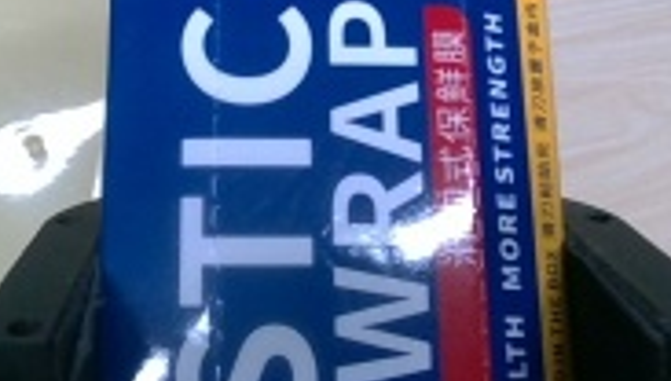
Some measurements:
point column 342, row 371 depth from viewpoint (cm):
9
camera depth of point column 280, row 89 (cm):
9
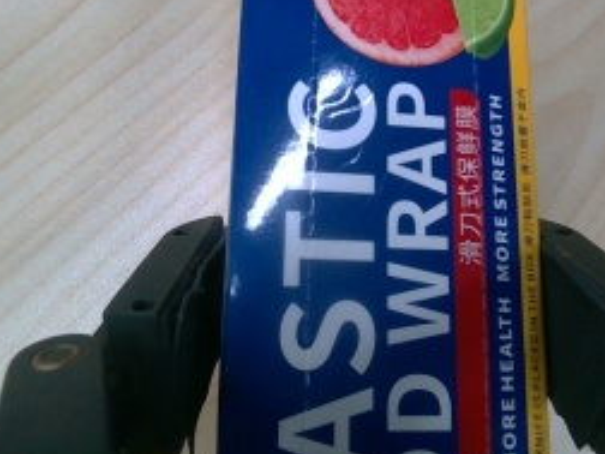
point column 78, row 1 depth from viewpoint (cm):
13
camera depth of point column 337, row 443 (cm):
6
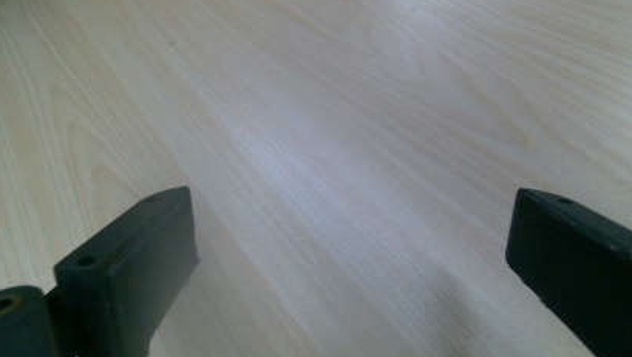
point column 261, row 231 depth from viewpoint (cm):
15
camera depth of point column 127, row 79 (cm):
21
